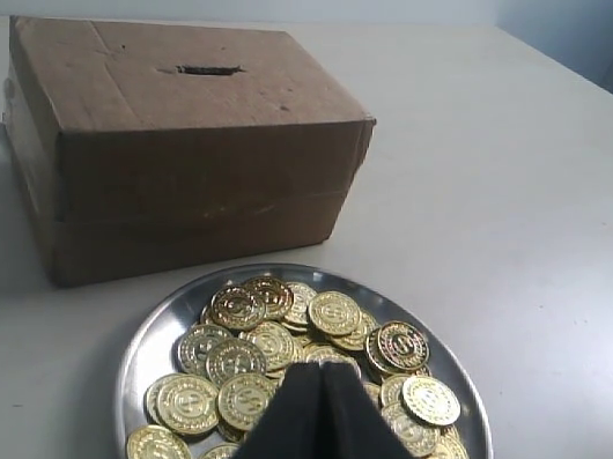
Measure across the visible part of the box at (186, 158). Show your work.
Actual size ≈ 16.8 cm
Opposite edges: (181, 266), (193, 26)
Apparent size = √((193 − 181)² + (266 − 26)²) = 240 px
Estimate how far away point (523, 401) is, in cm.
36.0
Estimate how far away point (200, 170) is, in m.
0.320
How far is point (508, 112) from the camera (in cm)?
72.9
